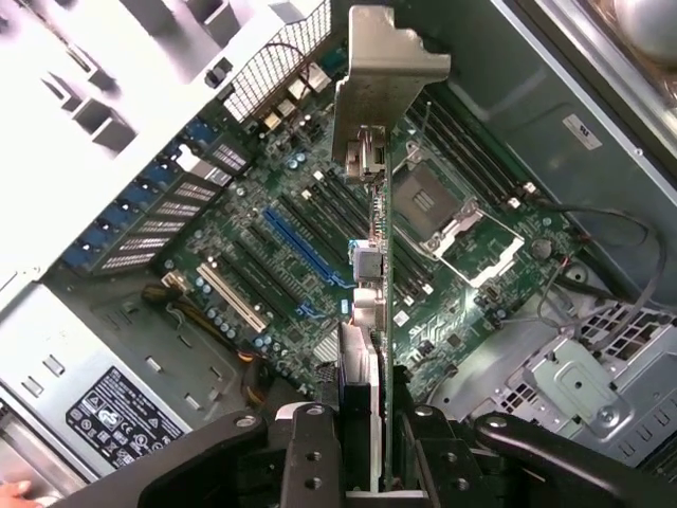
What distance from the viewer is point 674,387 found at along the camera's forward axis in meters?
0.340

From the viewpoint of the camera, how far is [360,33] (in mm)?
104

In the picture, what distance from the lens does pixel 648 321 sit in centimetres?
35.9

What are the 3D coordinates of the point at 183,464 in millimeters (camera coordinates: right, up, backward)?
(-32, -42, -85)

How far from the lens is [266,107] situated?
1.232ft

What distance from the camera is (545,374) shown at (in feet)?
1.103

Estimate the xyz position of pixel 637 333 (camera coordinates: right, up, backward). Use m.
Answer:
(0.262, -0.065, -0.359)

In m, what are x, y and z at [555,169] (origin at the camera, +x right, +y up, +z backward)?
(0.192, 0.079, -0.363)

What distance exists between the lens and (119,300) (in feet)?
1.054

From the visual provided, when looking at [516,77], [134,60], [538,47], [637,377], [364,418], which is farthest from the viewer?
[134,60]

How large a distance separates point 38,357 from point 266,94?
260mm

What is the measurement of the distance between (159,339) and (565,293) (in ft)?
1.280

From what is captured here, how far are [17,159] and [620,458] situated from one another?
62.9 centimetres

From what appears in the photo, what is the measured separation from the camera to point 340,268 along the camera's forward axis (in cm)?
40.7

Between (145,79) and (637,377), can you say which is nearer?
(637,377)

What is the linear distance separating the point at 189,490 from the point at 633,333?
0.402 meters

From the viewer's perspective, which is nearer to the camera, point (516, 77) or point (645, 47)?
point (516, 77)

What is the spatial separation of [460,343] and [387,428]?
319 mm

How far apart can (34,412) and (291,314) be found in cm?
21.4

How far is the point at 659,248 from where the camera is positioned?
0.317 meters

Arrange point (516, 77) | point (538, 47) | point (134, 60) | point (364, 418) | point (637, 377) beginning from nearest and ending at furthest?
point (364, 418) → point (538, 47) → point (516, 77) → point (637, 377) → point (134, 60)

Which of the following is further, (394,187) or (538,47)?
(394,187)

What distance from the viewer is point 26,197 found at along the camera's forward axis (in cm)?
42.3
